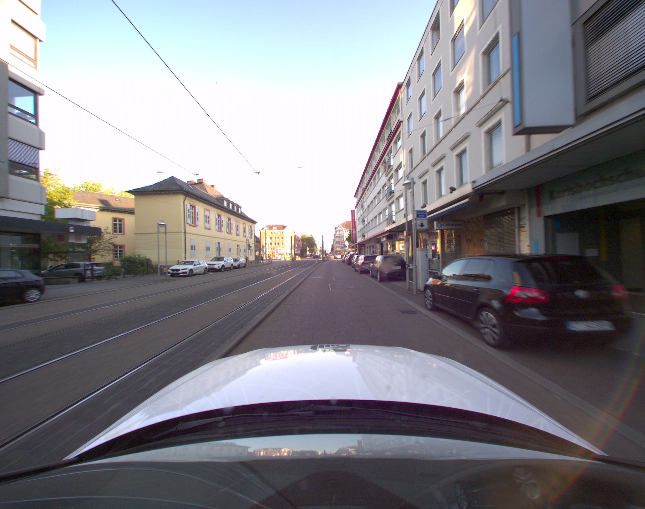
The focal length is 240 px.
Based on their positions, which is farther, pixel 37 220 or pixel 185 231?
pixel 185 231

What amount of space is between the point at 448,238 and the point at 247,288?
11.3m

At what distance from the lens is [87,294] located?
471 inches

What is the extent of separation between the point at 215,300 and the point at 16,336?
4153mm

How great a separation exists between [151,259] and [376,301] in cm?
2831

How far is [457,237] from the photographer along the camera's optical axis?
14.1 m

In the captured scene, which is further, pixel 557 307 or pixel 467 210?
pixel 467 210

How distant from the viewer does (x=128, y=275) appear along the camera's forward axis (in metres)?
20.4

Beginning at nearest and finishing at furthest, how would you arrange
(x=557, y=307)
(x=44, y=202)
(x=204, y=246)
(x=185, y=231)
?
1. (x=557, y=307)
2. (x=44, y=202)
3. (x=185, y=231)
4. (x=204, y=246)

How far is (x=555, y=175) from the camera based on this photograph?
258 inches

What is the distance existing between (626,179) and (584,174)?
94 cm

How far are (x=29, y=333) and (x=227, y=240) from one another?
35.4 metres

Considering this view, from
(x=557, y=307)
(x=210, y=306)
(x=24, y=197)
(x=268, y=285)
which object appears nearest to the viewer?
(x=557, y=307)

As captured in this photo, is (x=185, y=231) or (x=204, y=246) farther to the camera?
(x=204, y=246)

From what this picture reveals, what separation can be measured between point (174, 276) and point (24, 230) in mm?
9709

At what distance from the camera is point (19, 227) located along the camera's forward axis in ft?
38.0

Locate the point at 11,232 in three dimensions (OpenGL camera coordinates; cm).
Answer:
(-1663, 106, -1273)

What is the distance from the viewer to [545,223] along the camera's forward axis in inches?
291

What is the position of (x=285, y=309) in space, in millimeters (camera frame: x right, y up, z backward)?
(-1215, -1613, -6987)

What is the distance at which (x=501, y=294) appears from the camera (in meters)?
3.61

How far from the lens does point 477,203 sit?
380 inches

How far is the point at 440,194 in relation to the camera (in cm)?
1471

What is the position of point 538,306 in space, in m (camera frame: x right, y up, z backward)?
(2.88, -0.71, -3.28)
